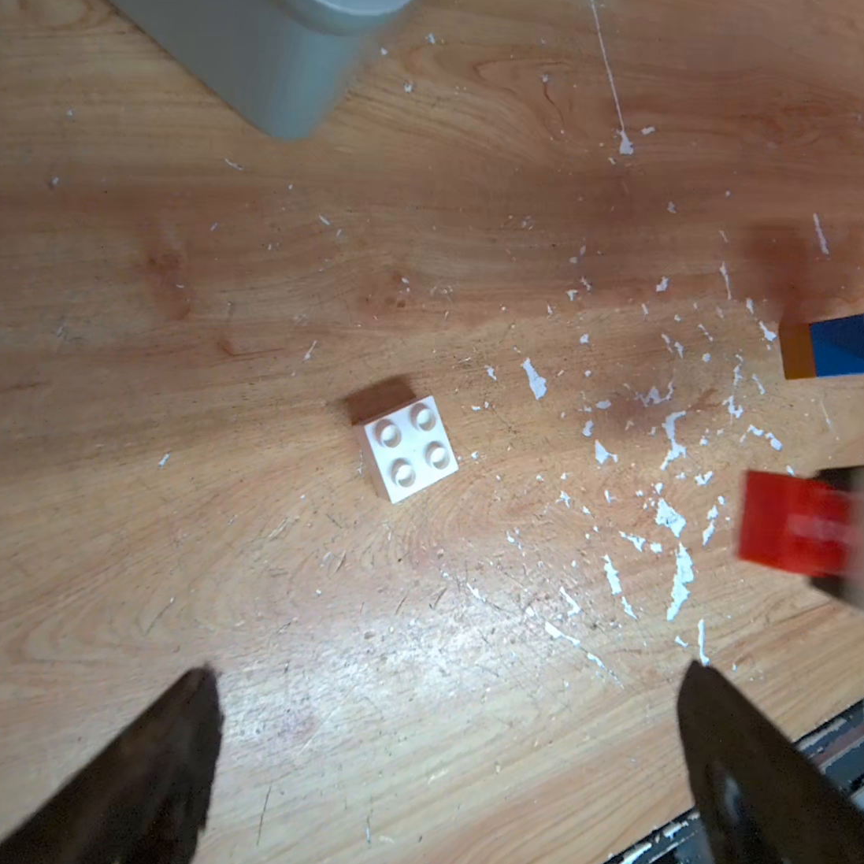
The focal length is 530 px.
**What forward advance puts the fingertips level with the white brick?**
Roughly 0.120 meters.

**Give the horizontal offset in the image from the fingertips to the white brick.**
Left: 0.013 meters.

